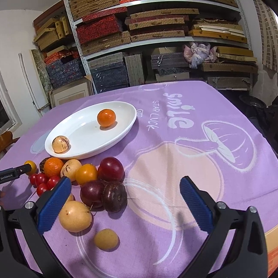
Let me know the depth of the white oval plate near <84, 126>. Give it in centimetres.

It's about 36.7 centimetres away.

Let me know the depth of the small yellow fruit near <106, 238>. Give it in centimetres.

It's about 11.1 centimetres away.

Let me know the depth of the pale speckled fruit near <60, 144>. Give it in centimetres.

It's about 26.0 centimetres away.

